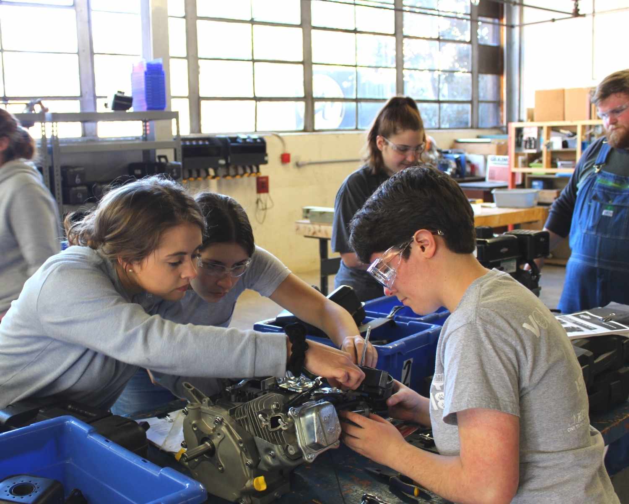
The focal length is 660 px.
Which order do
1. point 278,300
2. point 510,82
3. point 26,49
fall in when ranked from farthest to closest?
1. point 510,82
2. point 26,49
3. point 278,300

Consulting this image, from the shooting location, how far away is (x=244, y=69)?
6234 millimetres

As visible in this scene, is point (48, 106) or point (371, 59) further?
point (371, 59)

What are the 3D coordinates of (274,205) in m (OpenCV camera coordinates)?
(-0.38, -0.44, 6.34)

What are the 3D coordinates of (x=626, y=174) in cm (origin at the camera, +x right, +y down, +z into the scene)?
(125, -31, 264)

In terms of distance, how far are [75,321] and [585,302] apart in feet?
7.03

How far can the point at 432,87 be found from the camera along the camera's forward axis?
26.7 feet

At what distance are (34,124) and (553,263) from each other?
5.11 meters

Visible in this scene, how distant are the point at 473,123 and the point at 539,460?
807 cm

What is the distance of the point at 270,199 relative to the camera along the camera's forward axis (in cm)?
630

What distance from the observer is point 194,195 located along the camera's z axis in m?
1.70

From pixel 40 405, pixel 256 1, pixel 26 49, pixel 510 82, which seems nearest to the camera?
pixel 40 405

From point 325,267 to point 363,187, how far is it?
4.62ft

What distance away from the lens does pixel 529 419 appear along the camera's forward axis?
105 cm

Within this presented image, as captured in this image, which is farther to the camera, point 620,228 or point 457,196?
point 620,228

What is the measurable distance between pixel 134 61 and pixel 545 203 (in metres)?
4.07

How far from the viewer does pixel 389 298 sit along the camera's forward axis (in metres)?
2.28

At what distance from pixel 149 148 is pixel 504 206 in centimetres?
264

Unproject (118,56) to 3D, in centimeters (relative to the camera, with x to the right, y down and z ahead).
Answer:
(-158, -157, 533)

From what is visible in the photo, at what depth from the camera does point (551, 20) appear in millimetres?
8062

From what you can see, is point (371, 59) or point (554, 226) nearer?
point (554, 226)

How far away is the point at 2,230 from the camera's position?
7.29 feet

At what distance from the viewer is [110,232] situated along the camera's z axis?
144 cm
